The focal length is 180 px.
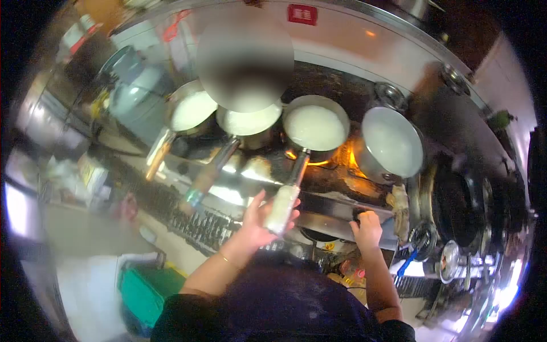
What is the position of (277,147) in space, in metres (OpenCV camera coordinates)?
(0.011, -0.076, 0.544)

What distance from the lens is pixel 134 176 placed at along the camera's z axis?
146.4cm

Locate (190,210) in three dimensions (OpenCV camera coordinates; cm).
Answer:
(-18.8, 8.7, 35.9)

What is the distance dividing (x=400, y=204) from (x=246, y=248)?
356mm

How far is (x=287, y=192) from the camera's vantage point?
387 mm

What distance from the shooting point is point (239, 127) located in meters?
0.48

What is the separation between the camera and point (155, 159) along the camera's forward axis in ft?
1.43

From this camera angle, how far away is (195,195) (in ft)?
1.22

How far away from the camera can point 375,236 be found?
42.1 cm

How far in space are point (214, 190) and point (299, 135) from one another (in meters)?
0.44

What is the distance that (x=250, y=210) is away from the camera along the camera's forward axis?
378 mm

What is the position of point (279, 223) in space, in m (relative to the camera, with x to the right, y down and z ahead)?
(0.011, 0.107, 0.352)

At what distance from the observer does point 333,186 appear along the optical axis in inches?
20.34

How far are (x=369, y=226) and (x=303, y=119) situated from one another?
368mm

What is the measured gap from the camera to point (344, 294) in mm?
269
